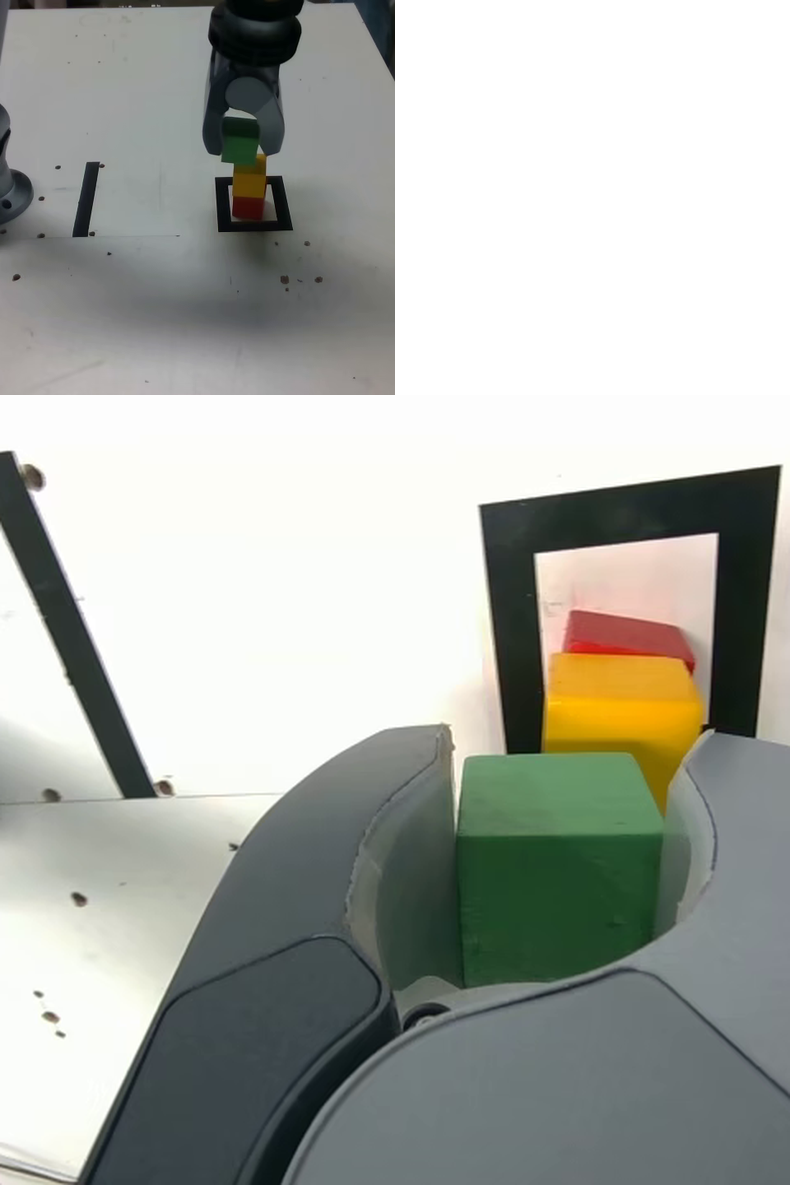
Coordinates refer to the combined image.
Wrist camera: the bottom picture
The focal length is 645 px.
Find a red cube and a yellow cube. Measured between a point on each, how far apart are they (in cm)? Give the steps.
Red cube: pixel (632, 637), depth ≈ 21.3 cm
Yellow cube: pixel (623, 714), depth ≈ 16.9 cm
Gap in the image plane ≈ 3.4 cm
Depth gap = 21.3 − 16.9 = 4.4 cm
Straight-line distance = √(gap in the image plane² + depth gap²) = √(3.4² + 4.4²) = 5.6 cm
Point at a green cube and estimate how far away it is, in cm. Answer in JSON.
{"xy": [560, 865], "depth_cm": 11.9}
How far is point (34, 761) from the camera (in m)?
0.309
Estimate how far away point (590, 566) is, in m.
0.226
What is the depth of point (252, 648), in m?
0.262
